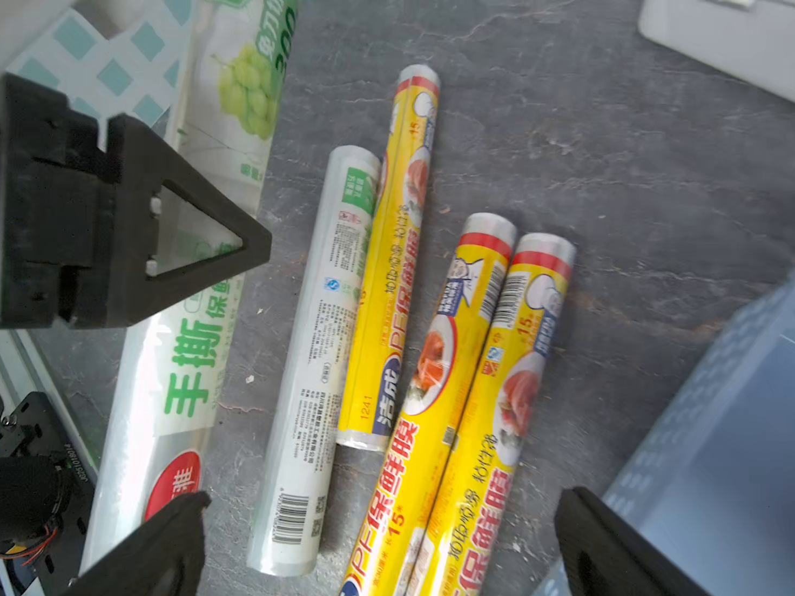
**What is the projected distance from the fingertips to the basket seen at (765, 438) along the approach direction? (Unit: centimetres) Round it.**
10 cm.

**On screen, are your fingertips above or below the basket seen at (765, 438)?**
Below.

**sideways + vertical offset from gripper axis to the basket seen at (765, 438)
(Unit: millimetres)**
Right by 233 mm and down by 72 mm.

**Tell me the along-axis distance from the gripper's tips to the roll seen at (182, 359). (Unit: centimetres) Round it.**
8 cm.

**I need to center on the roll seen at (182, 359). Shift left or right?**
Left.

